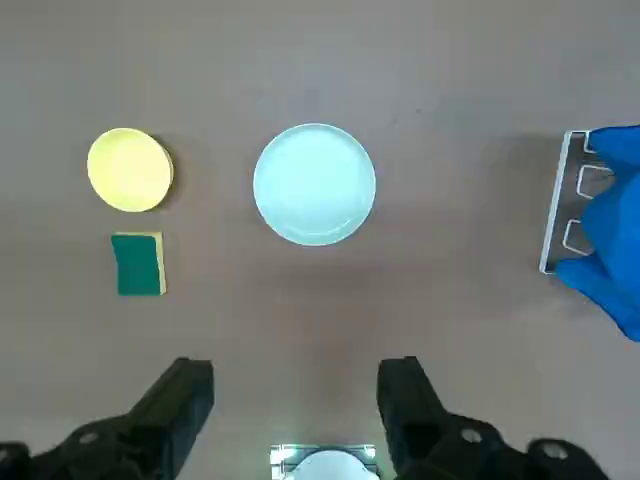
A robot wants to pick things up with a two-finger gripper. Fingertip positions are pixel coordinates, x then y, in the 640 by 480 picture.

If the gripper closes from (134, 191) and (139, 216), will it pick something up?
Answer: Yes

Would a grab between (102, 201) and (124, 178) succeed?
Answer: Yes

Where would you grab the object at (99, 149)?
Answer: [[125, 121], [131, 145]]

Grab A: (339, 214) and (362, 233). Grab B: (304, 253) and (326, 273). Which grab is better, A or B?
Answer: A

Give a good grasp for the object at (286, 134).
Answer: [[249, 174], [274, 178]]

